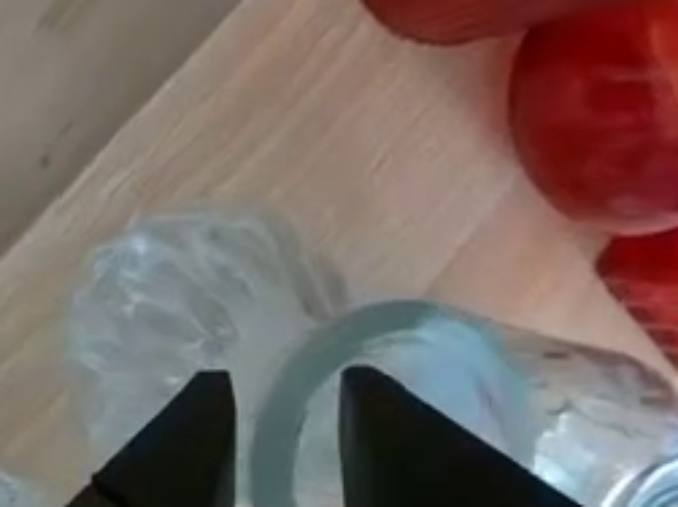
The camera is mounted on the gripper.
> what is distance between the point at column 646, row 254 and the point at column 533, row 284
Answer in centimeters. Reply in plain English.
The distance of the point at column 646, row 254 from the point at column 533, row 284 is about 3.0 centimeters.
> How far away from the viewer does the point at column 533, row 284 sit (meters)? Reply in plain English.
Seen from the camera, the point at column 533, row 284 lies at a depth of 0.251 meters.
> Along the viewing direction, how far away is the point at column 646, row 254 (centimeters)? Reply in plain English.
The distance between the lens and the point at column 646, row 254 is 24.7 centimeters.
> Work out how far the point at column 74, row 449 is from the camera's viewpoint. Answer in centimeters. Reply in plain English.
The range from the camera to the point at column 74, row 449 is 19.8 centimeters.
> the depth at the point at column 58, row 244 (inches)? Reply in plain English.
The depth of the point at column 58, row 244 is 7.6 inches.
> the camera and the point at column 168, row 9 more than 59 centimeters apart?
Nope
